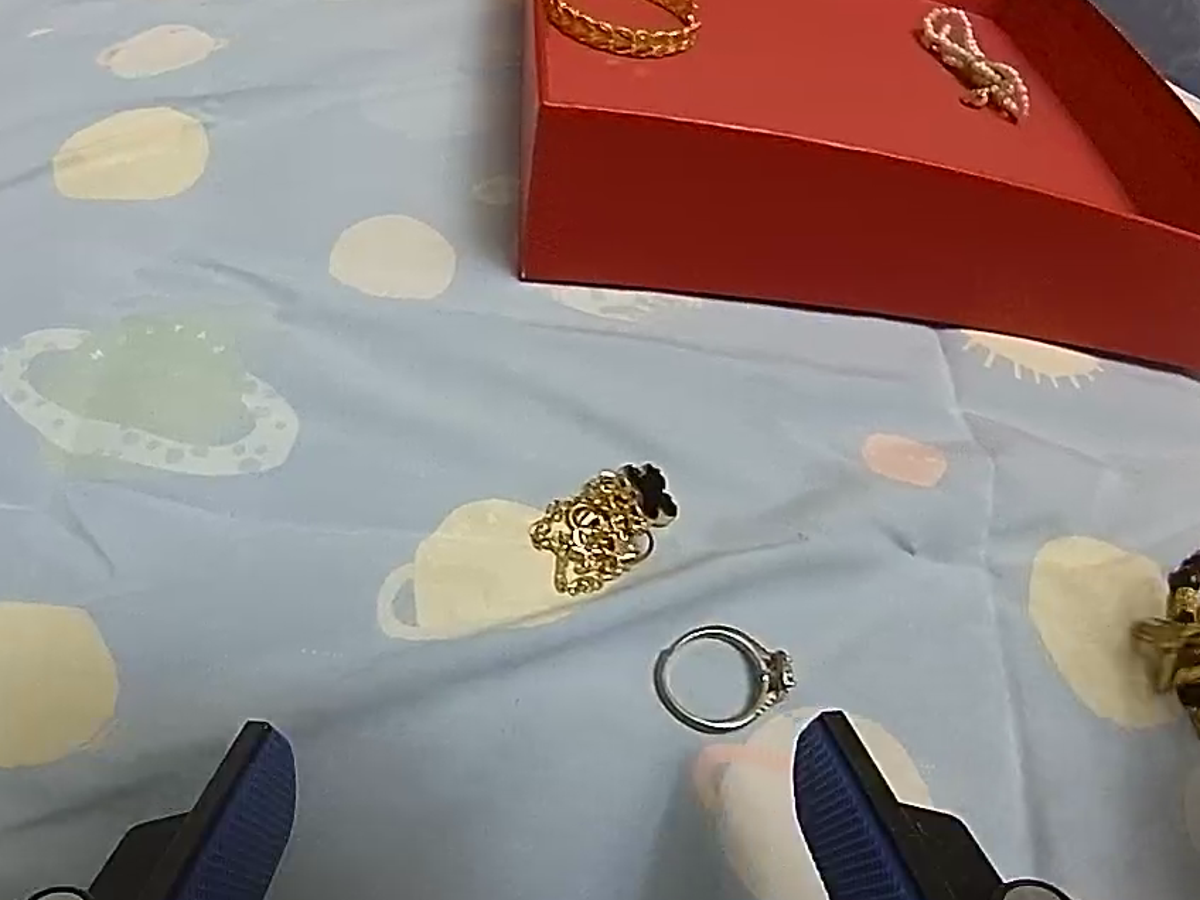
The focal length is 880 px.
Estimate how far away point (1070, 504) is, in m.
0.191
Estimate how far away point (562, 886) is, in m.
0.132
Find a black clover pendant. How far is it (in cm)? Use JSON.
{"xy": [604, 522], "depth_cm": 16.8}
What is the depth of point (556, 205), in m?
0.182
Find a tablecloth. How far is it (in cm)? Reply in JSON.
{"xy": [7, 357], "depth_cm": 16.8}
